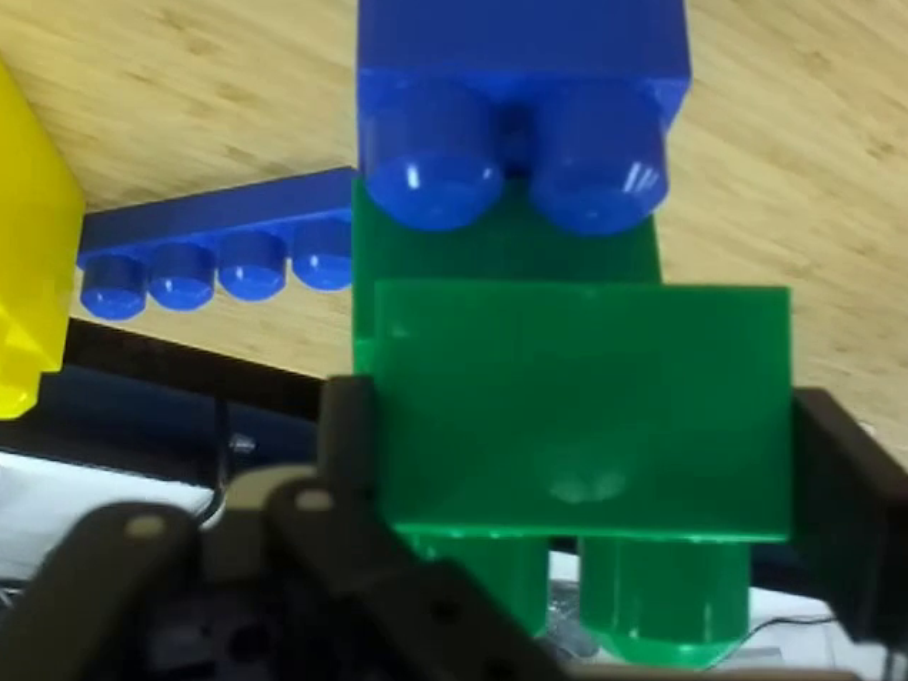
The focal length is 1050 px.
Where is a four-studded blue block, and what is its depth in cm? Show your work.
Position in the image: (254, 231)
Edges: (211, 192), (225, 288)
Span in pixels = √((225 − 211)² + (288 − 192)²) = 97 px
Actual span ≈ 3.8 cm
Depth = focal length × actual span ÷ span in pixels = 1050 × 3.8 ÷ 97 = 41.1 cm
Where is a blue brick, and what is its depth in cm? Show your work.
Position in the image: (520, 17)
Edges: (358, 75), (688, 82)
Span in pixels = √((688 − 358)² + (82 − 75)²) = 330 px
Actual span ≈ 6.2 cm
Depth = focal length × actual span ÷ span in pixels = 1050 × 6.2 ÷ 330 = 19.7 cm
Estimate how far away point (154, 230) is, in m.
0.415
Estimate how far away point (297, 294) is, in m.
0.496
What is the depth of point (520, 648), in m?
0.090
